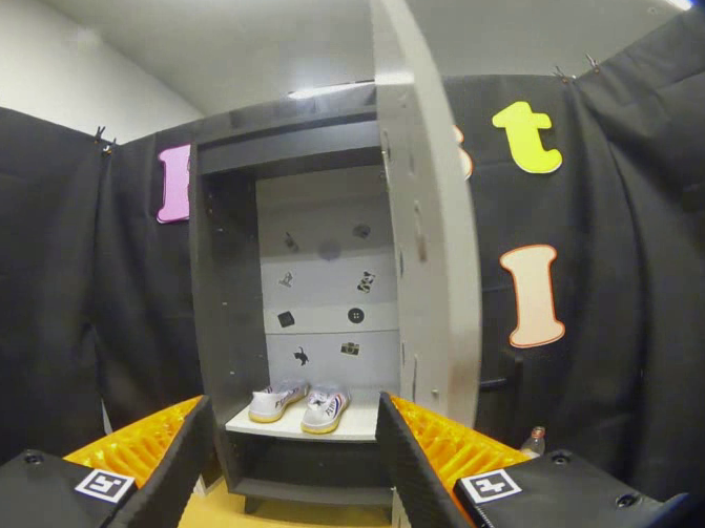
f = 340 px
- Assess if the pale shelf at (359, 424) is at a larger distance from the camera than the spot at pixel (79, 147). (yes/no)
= no
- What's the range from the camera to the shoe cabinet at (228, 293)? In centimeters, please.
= 63.5
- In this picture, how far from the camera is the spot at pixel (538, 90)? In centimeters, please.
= 92.4
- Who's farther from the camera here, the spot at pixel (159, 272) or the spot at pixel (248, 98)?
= spot at pixel (248, 98)
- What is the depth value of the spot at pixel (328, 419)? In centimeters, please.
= 53.1
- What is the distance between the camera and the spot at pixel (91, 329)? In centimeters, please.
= 84.3
